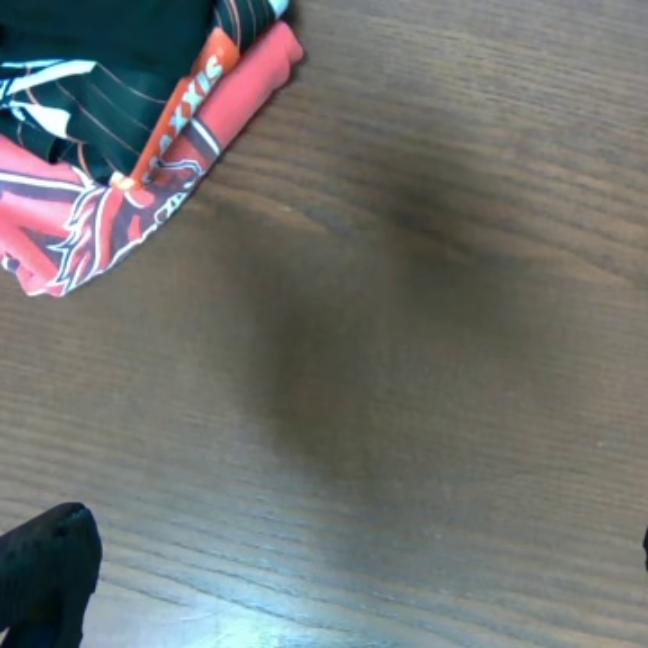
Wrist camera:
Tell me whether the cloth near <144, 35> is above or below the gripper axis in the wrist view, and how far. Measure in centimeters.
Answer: up 7.4
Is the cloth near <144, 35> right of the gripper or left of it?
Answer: left
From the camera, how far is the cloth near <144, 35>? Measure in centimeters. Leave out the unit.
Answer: 23.0
